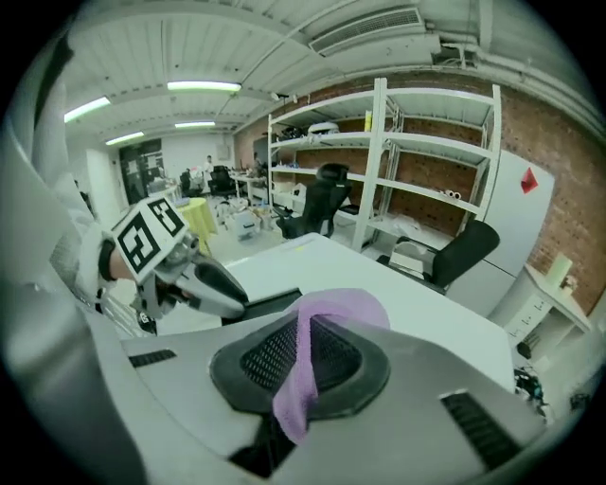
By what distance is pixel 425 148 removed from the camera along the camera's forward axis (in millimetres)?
1029

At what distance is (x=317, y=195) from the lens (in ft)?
3.662

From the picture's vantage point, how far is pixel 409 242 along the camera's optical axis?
0.989 m

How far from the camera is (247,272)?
1.320 feet

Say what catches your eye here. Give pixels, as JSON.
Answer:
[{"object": "cloth", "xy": [327, 313]}]

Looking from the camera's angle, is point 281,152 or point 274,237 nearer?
point 274,237

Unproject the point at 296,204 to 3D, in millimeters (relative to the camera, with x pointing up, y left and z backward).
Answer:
(749, 175, -2837)

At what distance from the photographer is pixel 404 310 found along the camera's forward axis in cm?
29.5

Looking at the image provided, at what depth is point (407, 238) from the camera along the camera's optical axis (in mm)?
1007

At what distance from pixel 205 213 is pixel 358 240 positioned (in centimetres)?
175.9

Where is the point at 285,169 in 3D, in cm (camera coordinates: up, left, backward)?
(115.4, 32.0, -213.4)

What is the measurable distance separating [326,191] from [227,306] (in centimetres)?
108.9

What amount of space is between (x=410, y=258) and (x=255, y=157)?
3969 millimetres

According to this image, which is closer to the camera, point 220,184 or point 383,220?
point 383,220

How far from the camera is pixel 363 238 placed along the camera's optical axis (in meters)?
1.512

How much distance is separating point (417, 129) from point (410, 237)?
135.2cm

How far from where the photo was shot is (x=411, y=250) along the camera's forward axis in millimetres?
1062

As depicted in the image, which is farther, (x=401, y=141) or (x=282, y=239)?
(x=282, y=239)
